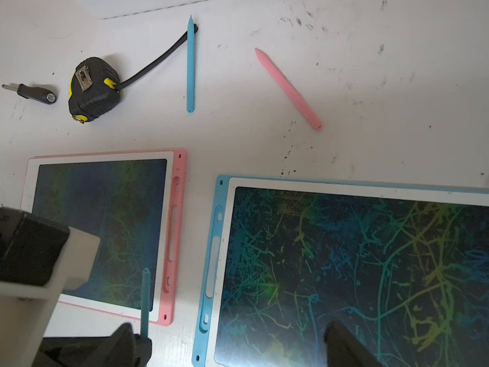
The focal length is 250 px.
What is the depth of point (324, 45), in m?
0.261
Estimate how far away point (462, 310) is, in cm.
18.7
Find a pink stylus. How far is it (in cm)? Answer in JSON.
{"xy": [264, 59], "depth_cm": 28.2}
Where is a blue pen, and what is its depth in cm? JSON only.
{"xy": [189, 33], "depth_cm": 31.5}
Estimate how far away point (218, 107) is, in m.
0.293
